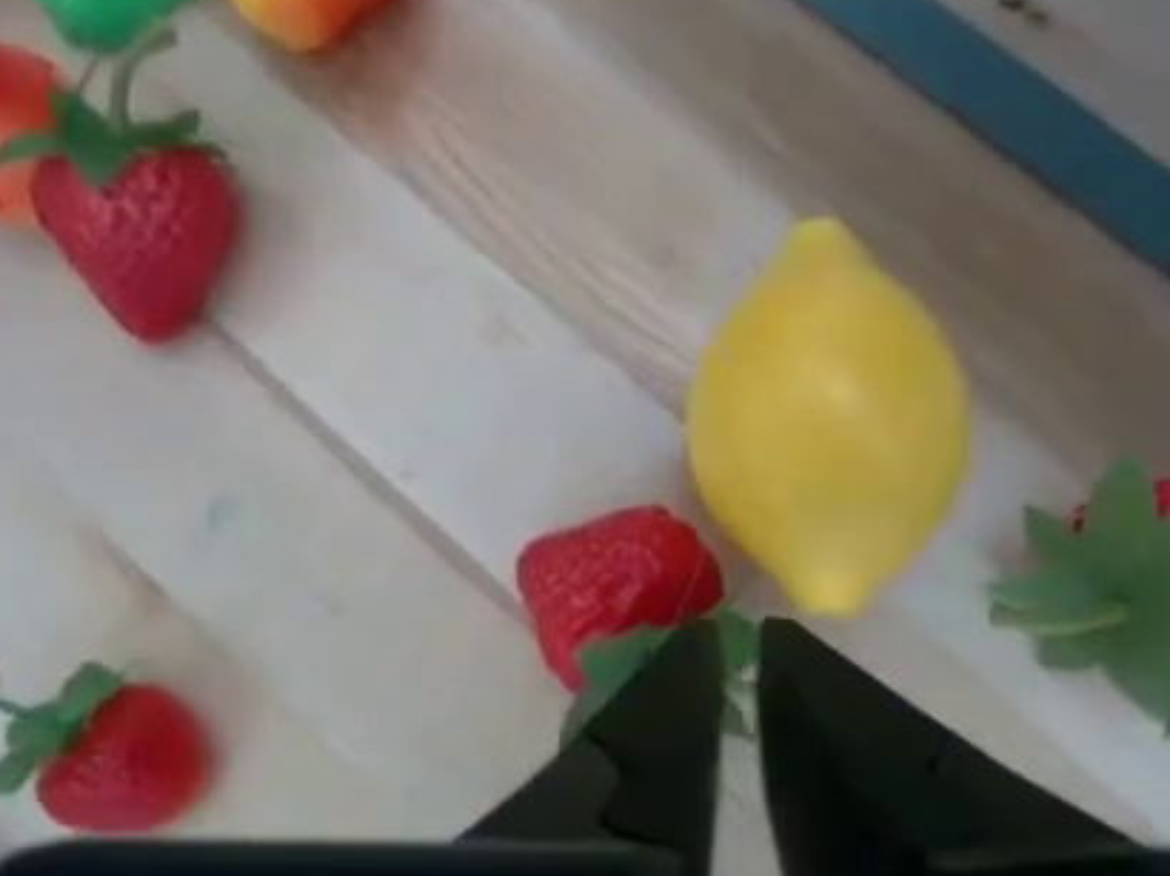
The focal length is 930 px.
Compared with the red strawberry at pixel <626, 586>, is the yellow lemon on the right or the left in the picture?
Right.
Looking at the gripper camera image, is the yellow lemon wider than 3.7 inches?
No.
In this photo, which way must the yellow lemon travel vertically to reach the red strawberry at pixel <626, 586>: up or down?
Down.
